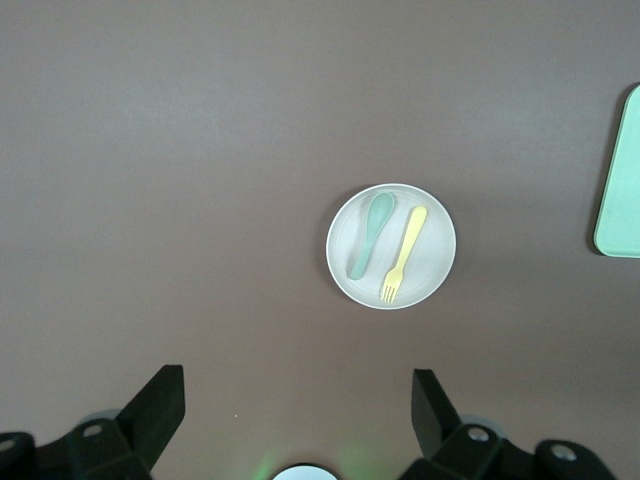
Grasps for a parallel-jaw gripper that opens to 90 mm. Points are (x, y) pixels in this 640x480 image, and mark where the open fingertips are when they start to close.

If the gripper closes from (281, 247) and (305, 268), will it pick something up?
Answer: No

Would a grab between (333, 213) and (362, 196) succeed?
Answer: No

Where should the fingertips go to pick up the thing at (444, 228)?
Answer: [[336, 193], [359, 216]]

